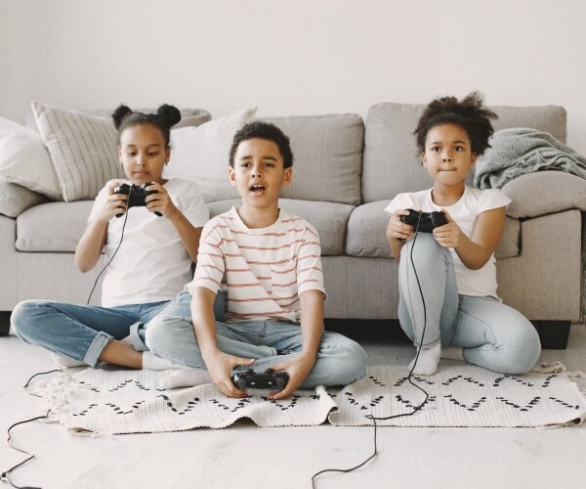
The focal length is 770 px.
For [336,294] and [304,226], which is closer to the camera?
[304,226]

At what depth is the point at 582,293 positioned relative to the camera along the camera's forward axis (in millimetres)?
2537

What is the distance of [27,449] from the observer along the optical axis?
1579 mm

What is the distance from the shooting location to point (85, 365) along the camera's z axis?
2.23 metres

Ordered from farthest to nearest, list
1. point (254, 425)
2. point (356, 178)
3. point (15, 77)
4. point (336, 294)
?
point (15, 77)
point (356, 178)
point (336, 294)
point (254, 425)

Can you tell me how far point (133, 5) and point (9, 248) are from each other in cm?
148

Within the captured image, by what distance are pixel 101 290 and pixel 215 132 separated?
2.61 ft

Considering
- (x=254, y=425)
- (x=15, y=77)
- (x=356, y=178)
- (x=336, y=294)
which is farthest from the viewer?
(x=15, y=77)

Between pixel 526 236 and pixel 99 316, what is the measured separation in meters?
1.31

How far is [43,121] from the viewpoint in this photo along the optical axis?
9.36 ft

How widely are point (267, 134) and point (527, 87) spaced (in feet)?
5.62

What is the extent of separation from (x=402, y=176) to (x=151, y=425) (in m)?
1.65

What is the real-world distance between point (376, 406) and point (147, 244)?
0.88 metres

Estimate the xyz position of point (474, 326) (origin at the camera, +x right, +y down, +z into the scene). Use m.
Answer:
(0.50, 0.23, 2.14)

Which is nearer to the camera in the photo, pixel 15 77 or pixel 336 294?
pixel 336 294

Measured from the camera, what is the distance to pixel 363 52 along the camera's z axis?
3.45m

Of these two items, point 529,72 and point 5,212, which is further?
point 529,72

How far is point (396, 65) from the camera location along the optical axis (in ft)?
11.3

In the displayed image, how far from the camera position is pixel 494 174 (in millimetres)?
2678

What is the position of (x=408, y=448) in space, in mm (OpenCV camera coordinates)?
(236, 415, 1576)

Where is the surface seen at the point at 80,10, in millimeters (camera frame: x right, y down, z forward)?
(-990, -1090, 3604)

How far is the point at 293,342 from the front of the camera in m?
2.02

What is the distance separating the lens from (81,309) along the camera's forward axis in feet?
7.22
